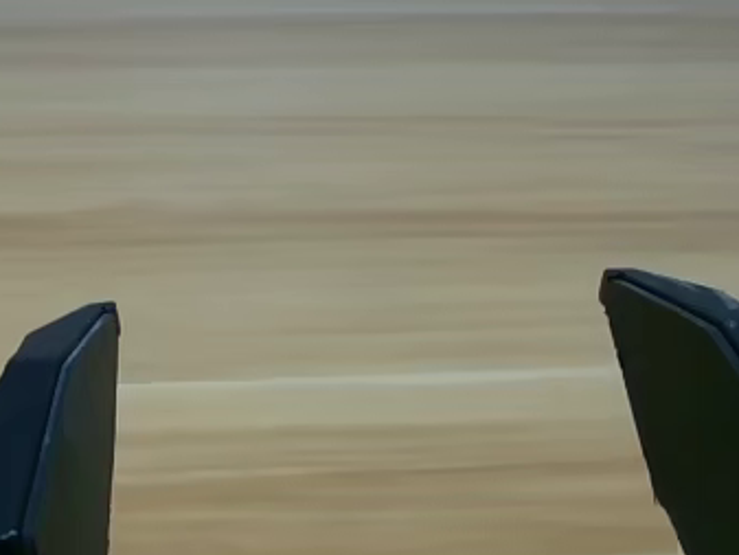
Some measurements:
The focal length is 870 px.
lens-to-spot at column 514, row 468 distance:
294mm.
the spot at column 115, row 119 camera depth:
489mm.
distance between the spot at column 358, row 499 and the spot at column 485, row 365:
84mm.
